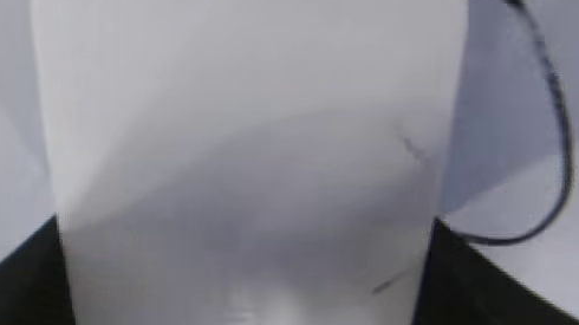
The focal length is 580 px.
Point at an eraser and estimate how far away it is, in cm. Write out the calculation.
Location: (242, 89)
Edge pixels: (50, 161), (444, 161)
Span in pixels = 444 - 50 = 394 px
Real span ≈ 6.1 cm
Distance from the camera = focal length × real span / span in pixels = 580 × 6.1 / 394 = 9.0 cm
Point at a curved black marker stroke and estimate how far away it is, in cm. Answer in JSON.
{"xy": [564, 130], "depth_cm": 11.8}
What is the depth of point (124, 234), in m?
0.095
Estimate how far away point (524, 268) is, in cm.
13.6
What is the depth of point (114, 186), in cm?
9.1
